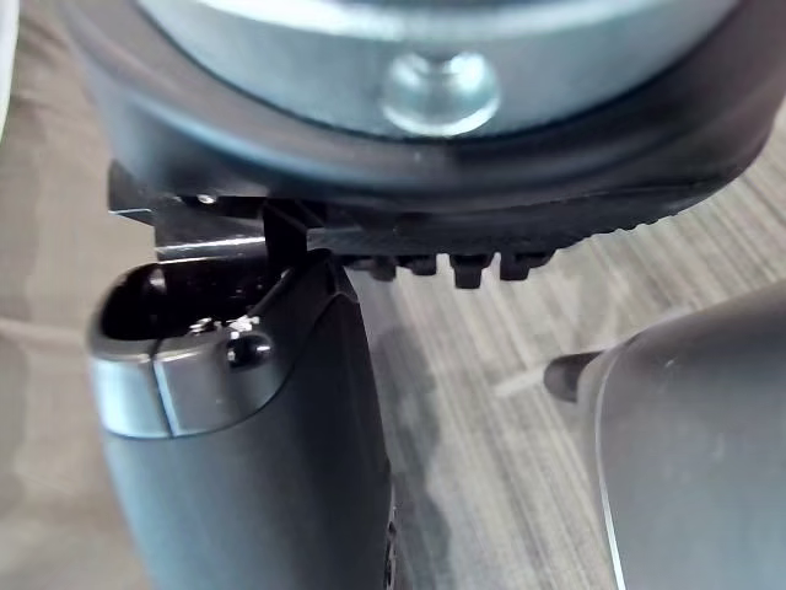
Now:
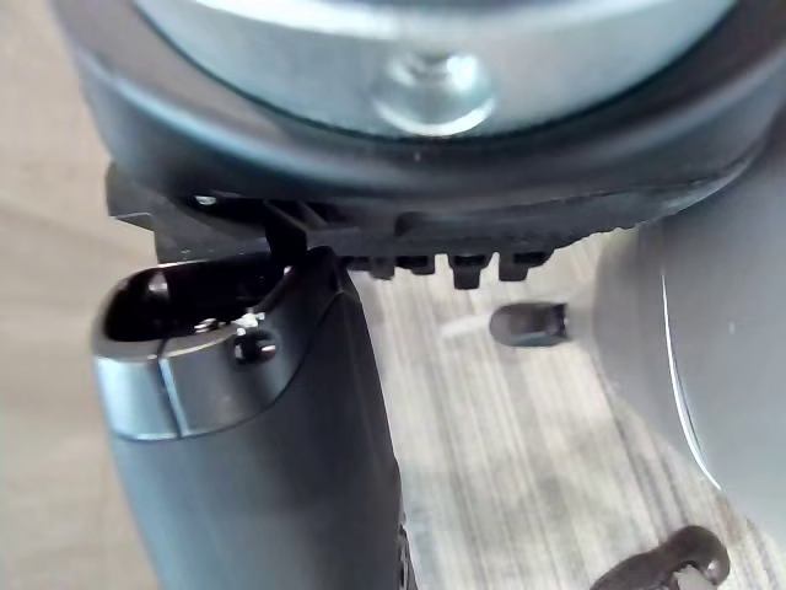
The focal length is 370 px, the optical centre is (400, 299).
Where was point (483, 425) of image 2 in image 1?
[532, 480]
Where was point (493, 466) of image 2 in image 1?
[549, 524]
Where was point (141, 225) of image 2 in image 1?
on the gripper
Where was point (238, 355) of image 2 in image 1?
on the gripper
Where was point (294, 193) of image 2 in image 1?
on the gripper
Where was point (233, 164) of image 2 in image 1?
on the gripper
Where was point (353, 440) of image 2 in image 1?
on the gripper
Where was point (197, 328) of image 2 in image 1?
on the gripper
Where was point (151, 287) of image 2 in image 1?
on the gripper
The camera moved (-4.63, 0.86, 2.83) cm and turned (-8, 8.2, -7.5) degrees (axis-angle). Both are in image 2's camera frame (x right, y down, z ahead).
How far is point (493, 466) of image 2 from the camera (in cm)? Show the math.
Match in image 1: (549, 524)
Lens distortion: small
Corrected for the turn = (549, 524) rotated by (8, -8.2, 7.5) degrees = (459, 463)
Shift in x = 459 - 493 = -34 px
Pixels from centre = 459 - 400 = 59 px
Depth = (focal length * move right - pixels from centre * move ahead) / shift = (370 * (-4.63) - 59 * 2.83) / (-34) = (-1713.1 - 166.97) / (-34) = -1880.07 / (-34) = 55.3 cm
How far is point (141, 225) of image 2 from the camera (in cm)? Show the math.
Match in image 1: it moves with the camera, so can't triangulate
Depth by eye ≈ 6.6 cm
